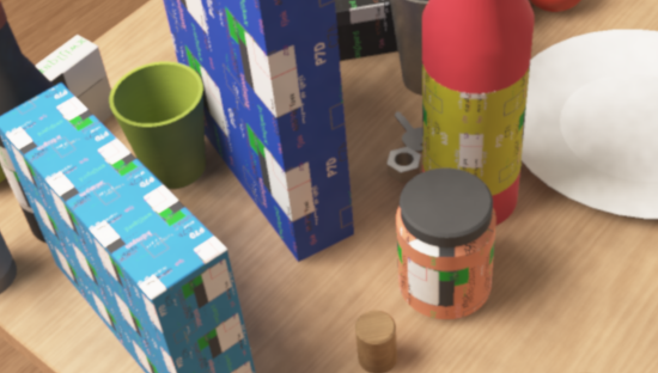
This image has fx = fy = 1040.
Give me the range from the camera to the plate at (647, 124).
89.5cm

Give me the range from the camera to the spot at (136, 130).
82.4cm

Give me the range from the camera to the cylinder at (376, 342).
72.4cm

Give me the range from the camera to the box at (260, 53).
67.5cm

